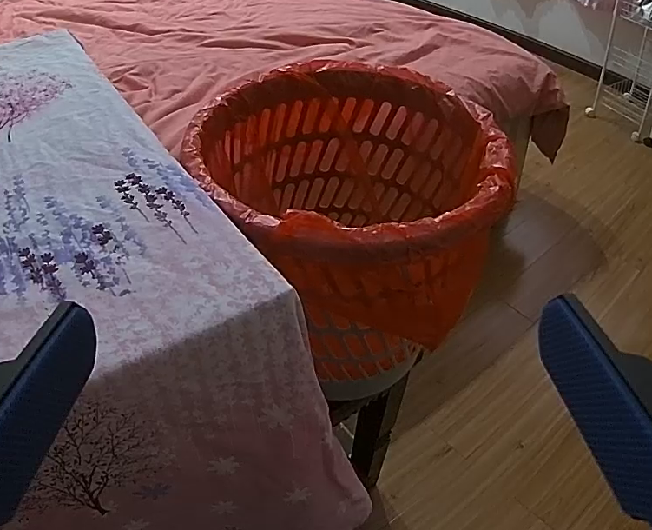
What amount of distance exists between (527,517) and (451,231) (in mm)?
755

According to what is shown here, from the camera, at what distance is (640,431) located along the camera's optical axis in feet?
0.240

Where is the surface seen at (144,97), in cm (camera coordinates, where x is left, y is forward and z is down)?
(36.3, 98.7, -32.1)

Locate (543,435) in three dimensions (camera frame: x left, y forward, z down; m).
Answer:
(-0.425, 0.977, 0.357)

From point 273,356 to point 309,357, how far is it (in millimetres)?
25

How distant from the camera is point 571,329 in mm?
99

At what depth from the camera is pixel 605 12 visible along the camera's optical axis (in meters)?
1.994

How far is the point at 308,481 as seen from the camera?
1.223 ft

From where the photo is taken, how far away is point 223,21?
1.390 metres

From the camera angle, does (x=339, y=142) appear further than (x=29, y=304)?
Yes

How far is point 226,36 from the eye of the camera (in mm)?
1275

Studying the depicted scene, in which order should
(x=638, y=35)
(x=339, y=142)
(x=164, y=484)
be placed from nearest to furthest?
(x=164, y=484), (x=339, y=142), (x=638, y=35)

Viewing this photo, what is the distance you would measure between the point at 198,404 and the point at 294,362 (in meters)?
0.061

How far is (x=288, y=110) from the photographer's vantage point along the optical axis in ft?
1.755

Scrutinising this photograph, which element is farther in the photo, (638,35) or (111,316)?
(638,35)

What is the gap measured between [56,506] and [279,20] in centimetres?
138.6

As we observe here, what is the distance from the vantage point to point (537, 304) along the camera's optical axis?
124.0cm

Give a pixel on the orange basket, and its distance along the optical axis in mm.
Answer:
(352, 177), 594 mm
